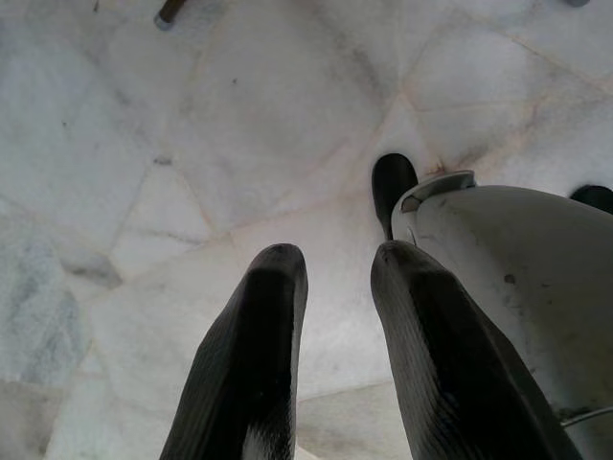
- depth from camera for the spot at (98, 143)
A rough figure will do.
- About 71 cm.
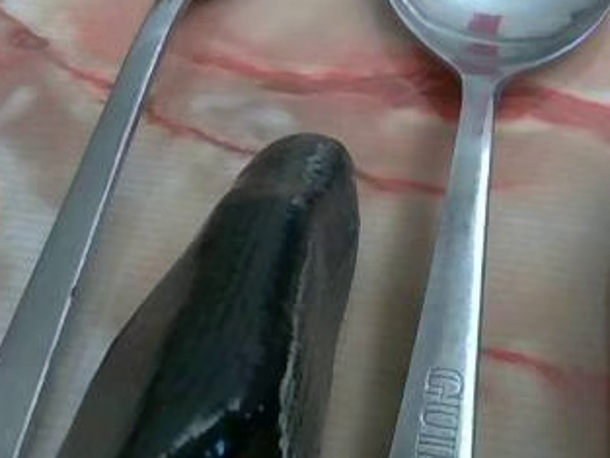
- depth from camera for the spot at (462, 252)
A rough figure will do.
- About 10 cm.
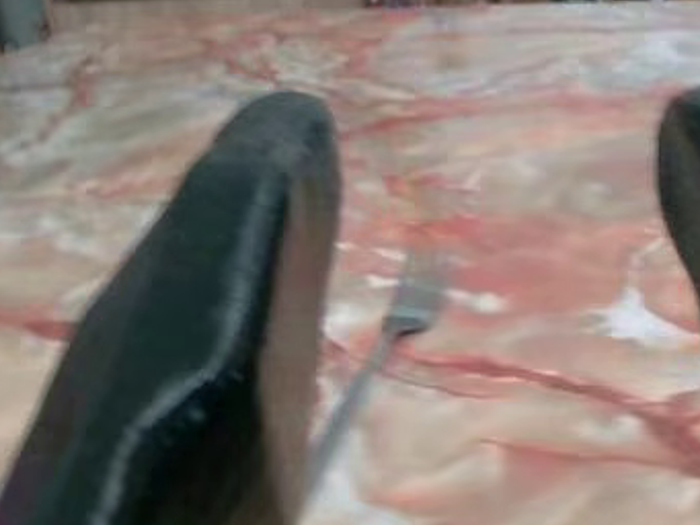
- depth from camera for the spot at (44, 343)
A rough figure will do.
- About 41 cm.
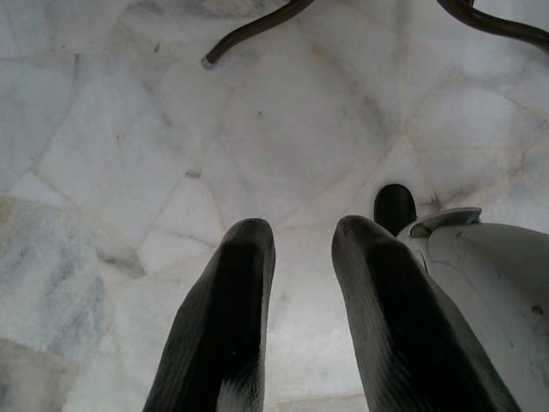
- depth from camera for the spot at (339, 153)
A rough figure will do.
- About 68 cm.
